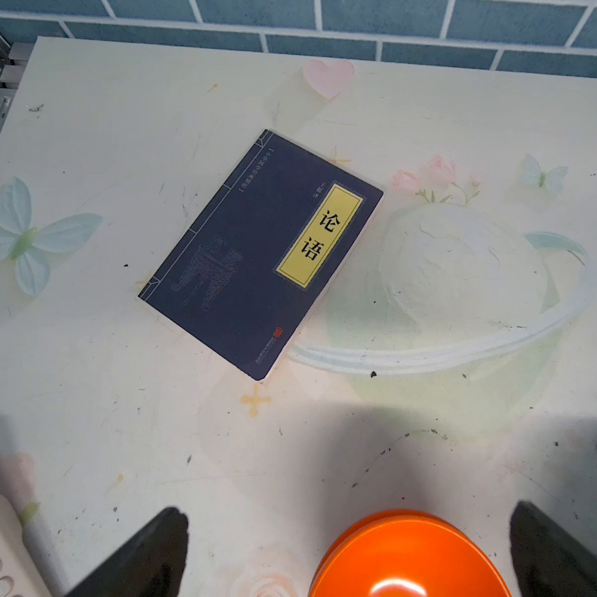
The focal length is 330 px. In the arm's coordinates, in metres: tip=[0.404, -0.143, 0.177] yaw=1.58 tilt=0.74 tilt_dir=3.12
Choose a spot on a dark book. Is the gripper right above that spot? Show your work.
Dark book: pixel (261, 252)
Going straight down, the gripper lands at: (341, 449)
Gap right in the picture ≈ -0.069 m
Gap up in the picture ≈ 0.147 m
Picture right, in the arm's axes = (cos(yaw), sin(yaw)) = (cos(1.58), sin(1.58)) = (-0.009, 1.000)
Picture up, in the arm's axes = (-sin(yaw), cos(yaw)) = (-1.000, -0.009)
Move = gap right · picture right + gap up · picture up = -0.069 · (-0.009, 1.000) + 0.147 · (-1.000, -0.009) = (-0.146, -0.070) m
New position = tip + move = (0.404, -0.143) + (-0.146, -0.070) = (0.258, -0.213) m
Distance to move = √((-0.146)² + (-0.070)²) = 0.162 m
Lined up (within 0.02 m)? 0.162 ≥ 0.02, so no
